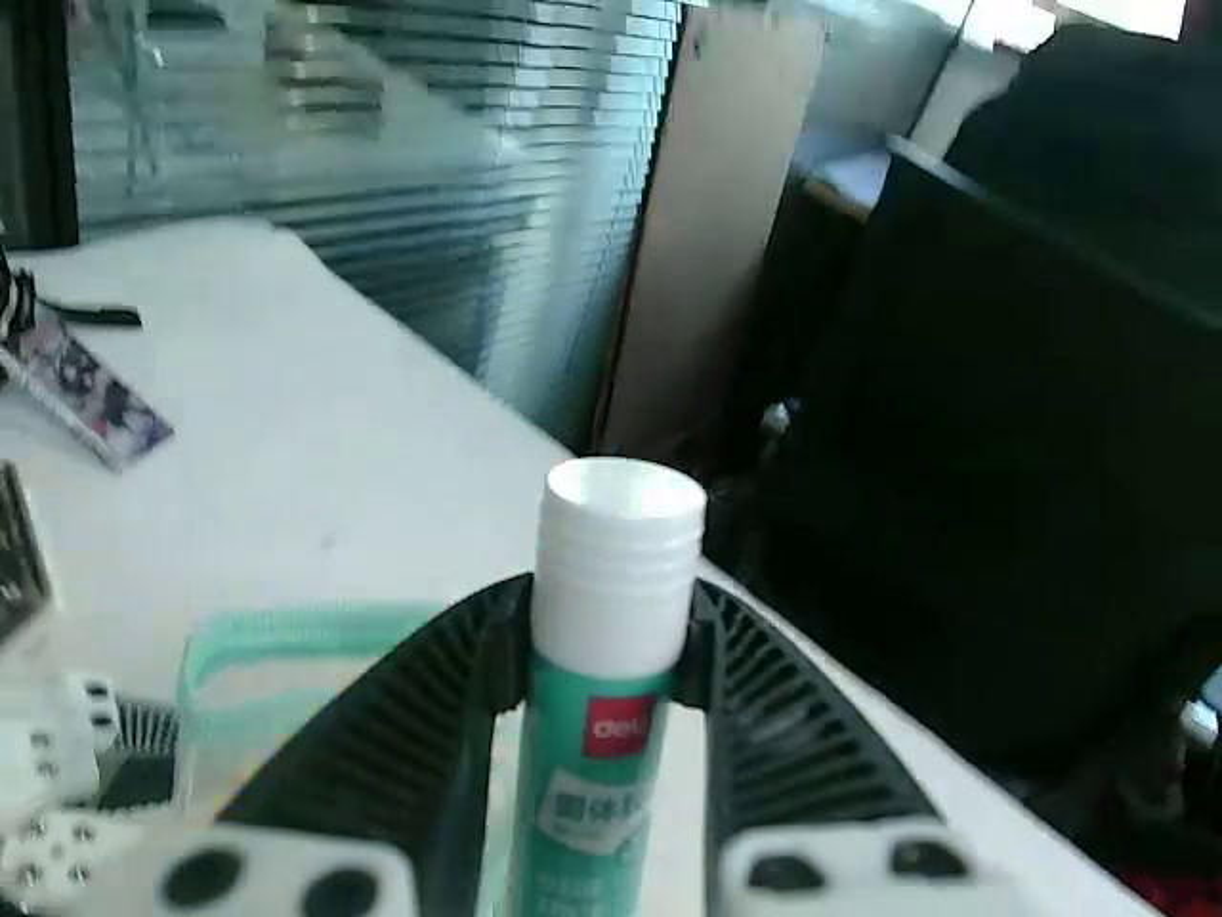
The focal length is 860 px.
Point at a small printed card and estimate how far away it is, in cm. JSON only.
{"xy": [86, 392], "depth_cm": 51.6}
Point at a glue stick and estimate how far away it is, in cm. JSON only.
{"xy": [608, 633], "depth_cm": 12.0}
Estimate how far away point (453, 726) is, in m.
0.098
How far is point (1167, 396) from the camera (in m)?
0.664
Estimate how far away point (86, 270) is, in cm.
64.5
